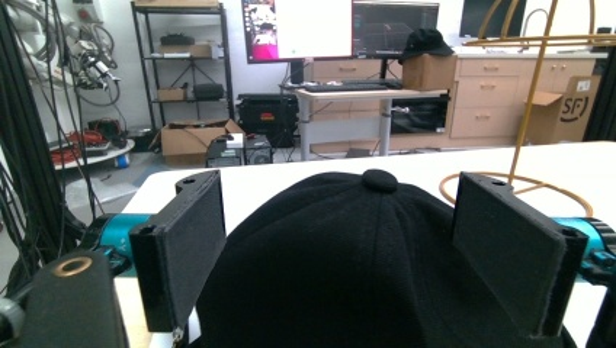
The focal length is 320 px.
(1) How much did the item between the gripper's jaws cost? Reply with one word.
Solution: Unknown
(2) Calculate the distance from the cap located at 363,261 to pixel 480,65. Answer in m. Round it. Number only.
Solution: 3.1
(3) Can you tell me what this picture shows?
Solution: A gripper's two dark jaws are on either side of a black cap on a white table, with a cluttered workshop of shelves, boxes, screens and drawers behind.
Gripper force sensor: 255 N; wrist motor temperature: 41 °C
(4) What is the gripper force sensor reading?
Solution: The gripper force sensor reads 255 N.
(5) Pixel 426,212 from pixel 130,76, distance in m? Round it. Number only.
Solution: 3.3
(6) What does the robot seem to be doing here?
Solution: It seems to be picking up or placing a black cap on the table.
